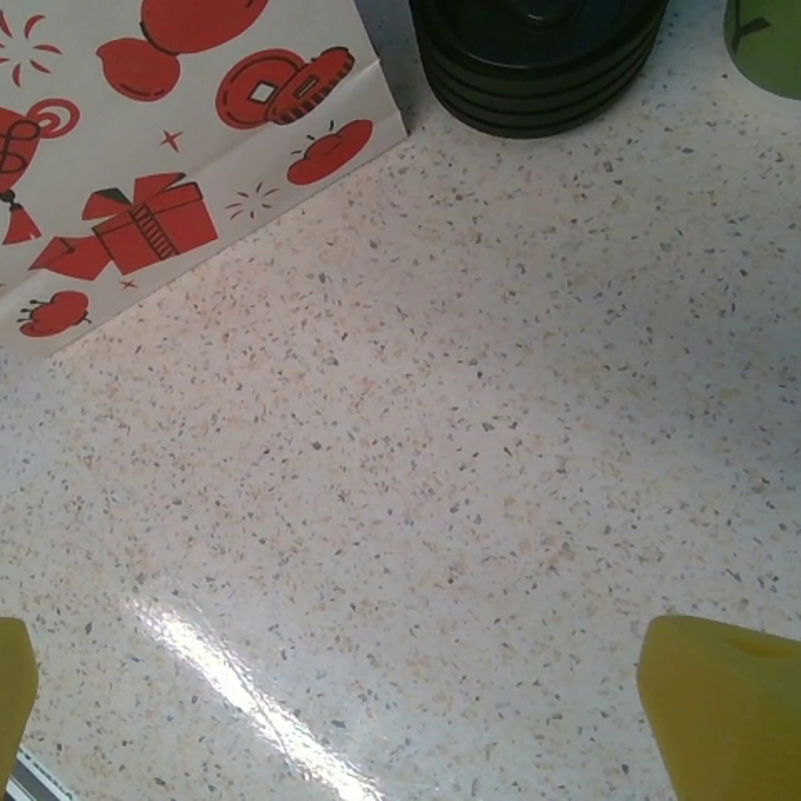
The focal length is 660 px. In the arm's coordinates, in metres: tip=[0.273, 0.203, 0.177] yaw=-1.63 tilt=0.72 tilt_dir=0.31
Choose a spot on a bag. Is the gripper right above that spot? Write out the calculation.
Bag: at (12, 166)
Where the gripper would land: (468, 582)
Error right in the picture ~ -0.129 m
Error up in the picture ~ 0.139 m
Picture right, in the arm's axes = (cos(yaw), sin(yaw)) = (cos(-1.63), sin(-1.63)) = (-0.059, -0.998)
Picture up, in the arm's axes = (-sin(yaw), cos(yaw)) = (0.998, -0.059)
Move = error right * picture right + error up * picture up = -0.129 * (-0.059, -0.998) + 0.139 * (0.998, -0.059) = (0.146, 0.121) m
Goal = tip + move = (0.273, 0.203) + (0.146, 0.121) = (0.419, 0.324) m
Distance to move = sqrt(0.146**2 + 0.121**2) = 0.190 m
Lined up (within 0.02 m)? 0.190 >= 0.02, so no
